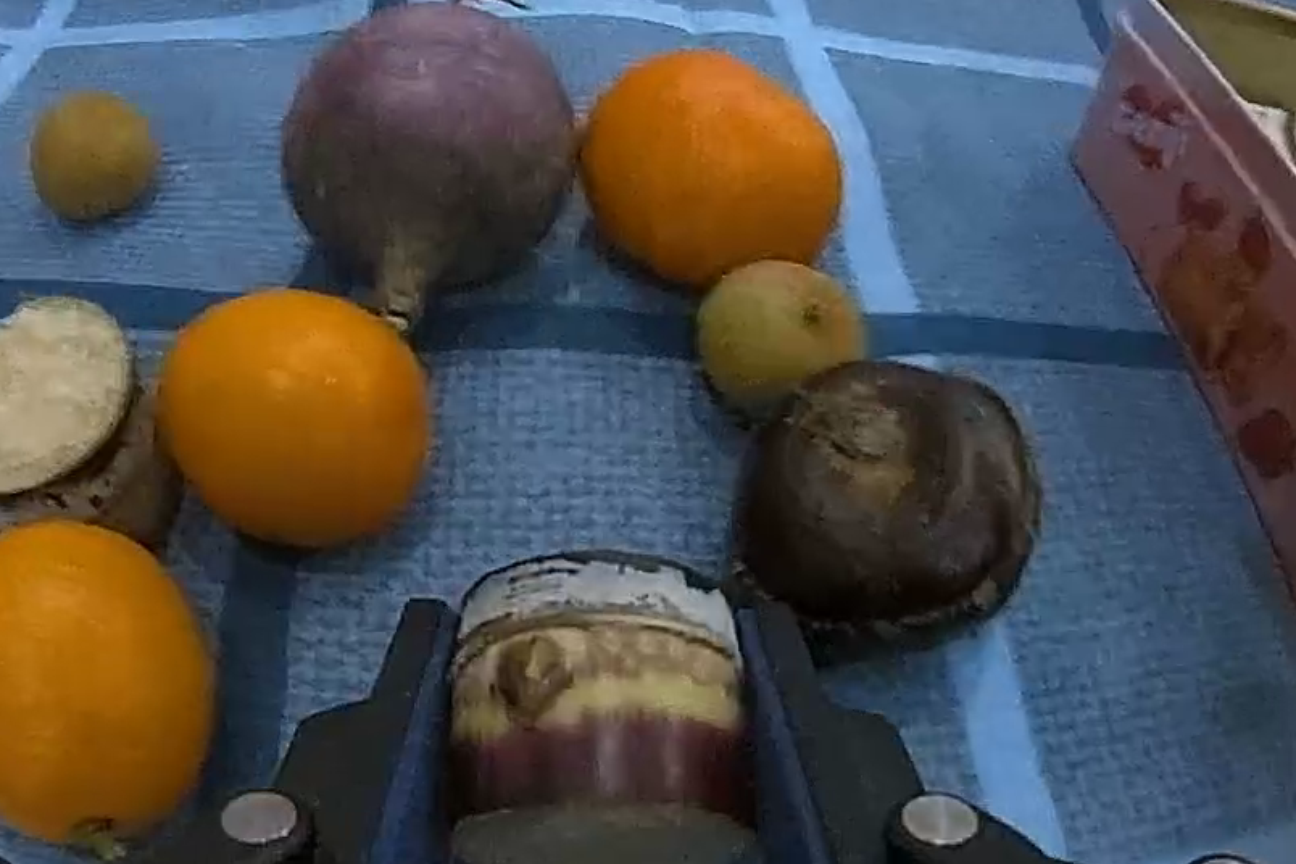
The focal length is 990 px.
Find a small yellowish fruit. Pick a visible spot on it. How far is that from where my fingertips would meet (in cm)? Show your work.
Where the fingertips would meet: at (583, 633), depth ~ 13.1 cm
Small yellowish fruit: at (769, 323), depth ~ 14.7 cm
Forward = object depth - fingertip depth = 14.7 - 13.1 = 1.6 cm
Right of the fingertips ~ 2.8 cm
Down from the fingertips ~ -4.3 cm
Total distance = sqrt(forward**2 + right**2 + down**2) = sqrt(1.6**2 + 2.8**2 + (-4.3)**2) = 5.4 cm
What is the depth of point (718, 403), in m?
0.161
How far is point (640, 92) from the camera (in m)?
0.160
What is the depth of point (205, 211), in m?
0.188
